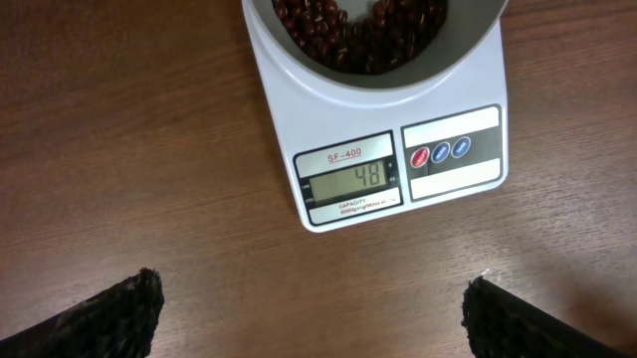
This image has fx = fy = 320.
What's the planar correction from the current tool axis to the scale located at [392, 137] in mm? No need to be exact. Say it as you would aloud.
forty-nine millimetres to the right and three millimetres up
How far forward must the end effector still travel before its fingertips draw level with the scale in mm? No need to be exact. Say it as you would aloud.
one hundred thirty-four millimetres
